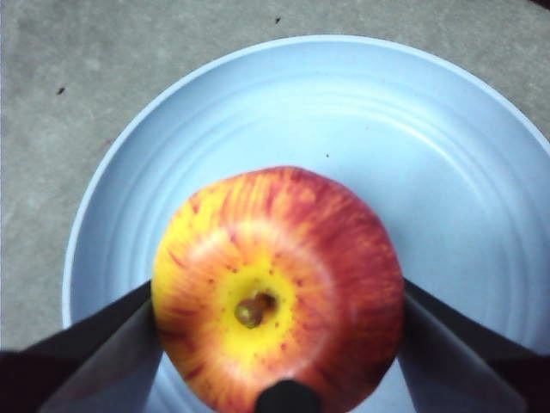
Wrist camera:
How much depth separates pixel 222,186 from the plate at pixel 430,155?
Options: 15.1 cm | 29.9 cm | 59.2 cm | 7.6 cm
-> 7.6 cm
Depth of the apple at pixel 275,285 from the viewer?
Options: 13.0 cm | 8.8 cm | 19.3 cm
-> 8.8 cm
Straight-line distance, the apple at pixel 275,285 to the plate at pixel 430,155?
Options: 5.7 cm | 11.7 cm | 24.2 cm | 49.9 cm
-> 11.7 cm
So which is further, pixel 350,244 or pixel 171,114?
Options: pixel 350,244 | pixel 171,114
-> pixel 171,114
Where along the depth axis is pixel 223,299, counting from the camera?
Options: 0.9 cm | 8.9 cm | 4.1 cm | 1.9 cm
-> 8.9 cm
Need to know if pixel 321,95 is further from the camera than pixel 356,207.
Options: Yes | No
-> Yes
